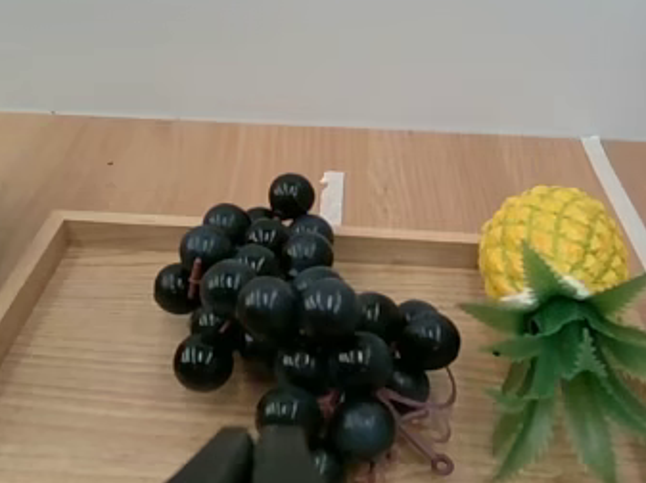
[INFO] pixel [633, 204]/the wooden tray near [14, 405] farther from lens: Pixel [633, 204].
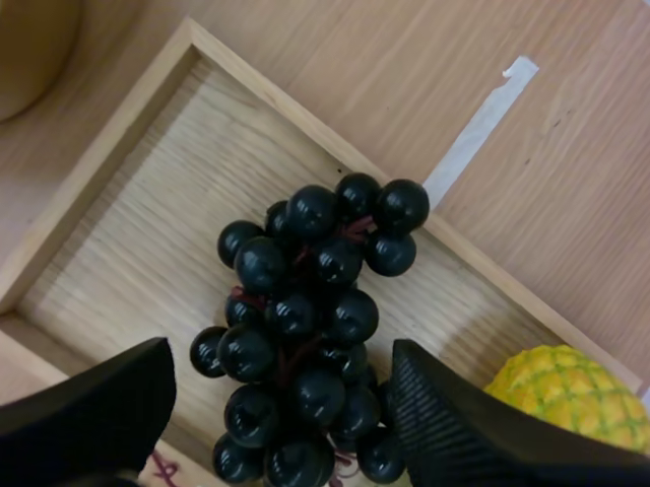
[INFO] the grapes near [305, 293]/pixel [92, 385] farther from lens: The grapes near [305, 293].
